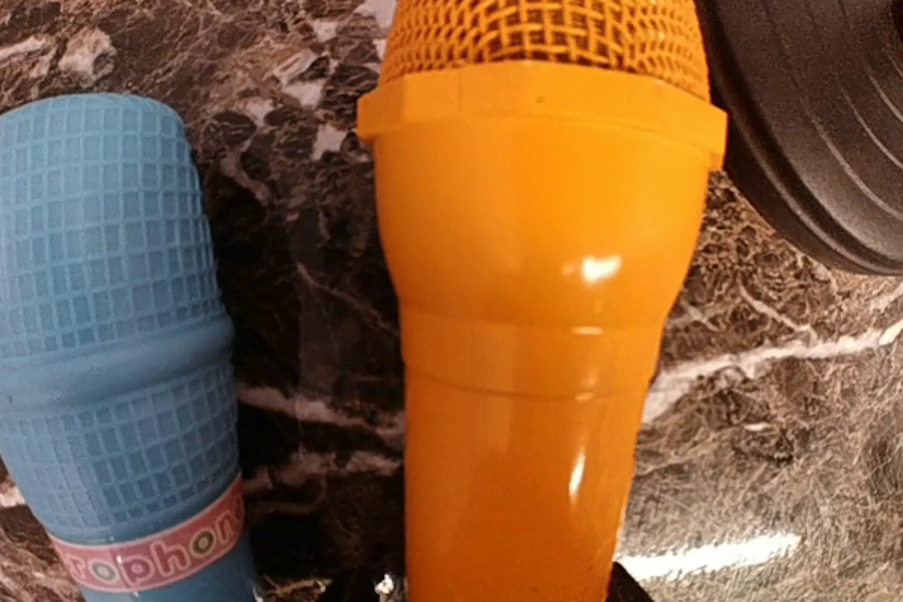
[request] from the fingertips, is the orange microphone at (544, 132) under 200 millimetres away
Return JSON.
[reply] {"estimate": true}
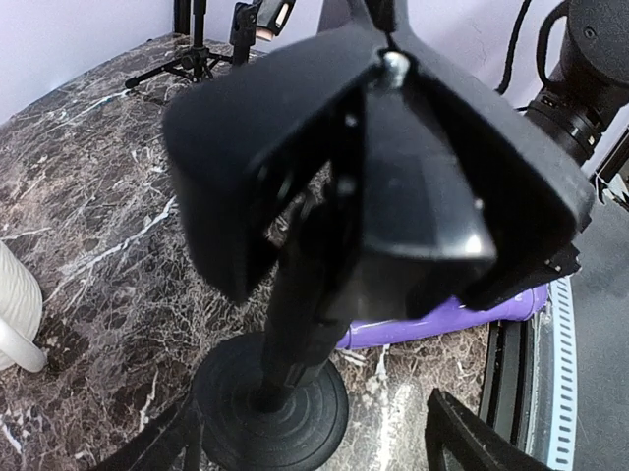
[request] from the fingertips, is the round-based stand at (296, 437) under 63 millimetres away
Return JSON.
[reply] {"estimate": false}
